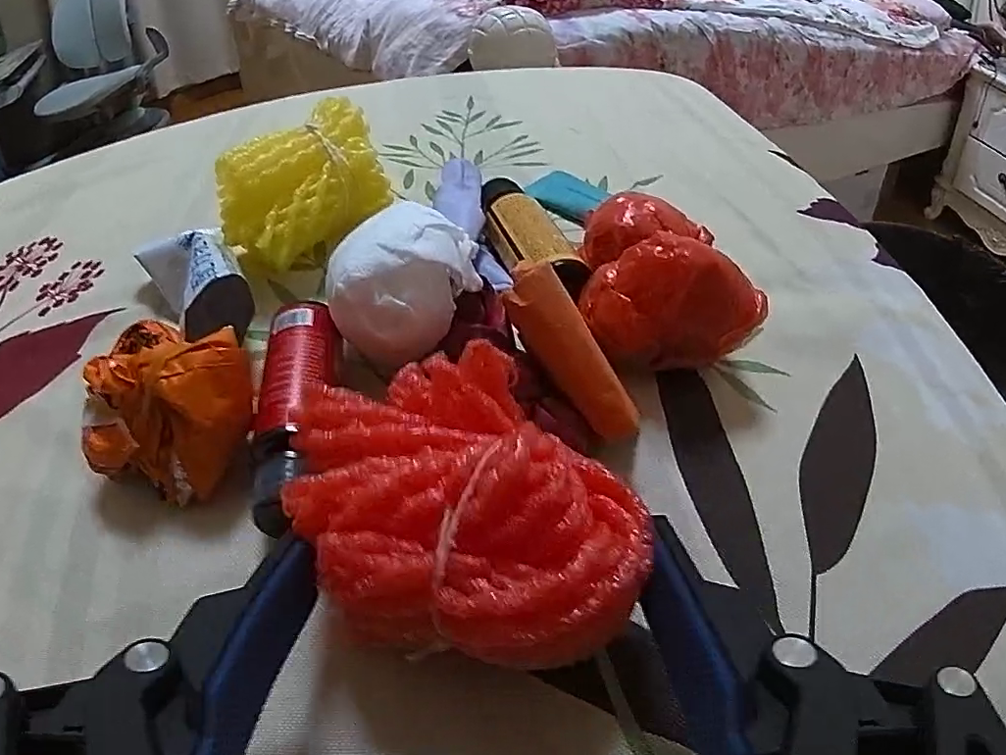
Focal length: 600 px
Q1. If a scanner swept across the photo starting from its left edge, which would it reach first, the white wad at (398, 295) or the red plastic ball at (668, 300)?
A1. The white wad

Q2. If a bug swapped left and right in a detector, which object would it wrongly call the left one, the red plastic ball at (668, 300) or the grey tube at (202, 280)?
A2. The red plastic ball

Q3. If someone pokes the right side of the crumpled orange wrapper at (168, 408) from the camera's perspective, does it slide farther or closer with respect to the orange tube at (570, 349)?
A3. Farther

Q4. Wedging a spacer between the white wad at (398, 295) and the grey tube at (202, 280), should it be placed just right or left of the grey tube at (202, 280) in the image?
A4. Right

